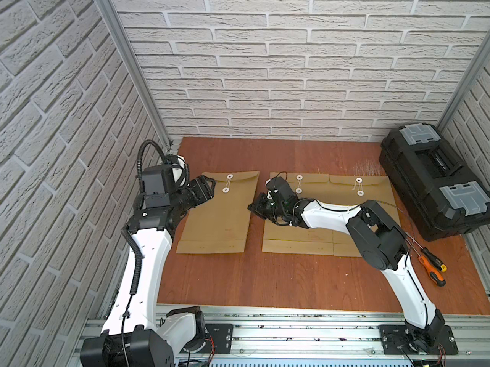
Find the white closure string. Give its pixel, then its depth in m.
(358, 180), 1.096 m
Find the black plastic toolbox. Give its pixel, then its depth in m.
(420, 166), 0.939 m
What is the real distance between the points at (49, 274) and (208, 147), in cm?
69.8
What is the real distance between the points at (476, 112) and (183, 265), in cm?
113.9
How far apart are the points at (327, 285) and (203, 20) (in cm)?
91.6
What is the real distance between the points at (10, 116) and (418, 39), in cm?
109.9
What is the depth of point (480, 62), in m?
0.928
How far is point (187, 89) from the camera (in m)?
1.074
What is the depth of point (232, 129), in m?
1.220
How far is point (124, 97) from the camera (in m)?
0.952
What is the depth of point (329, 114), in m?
1.161
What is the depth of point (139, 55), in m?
0.960
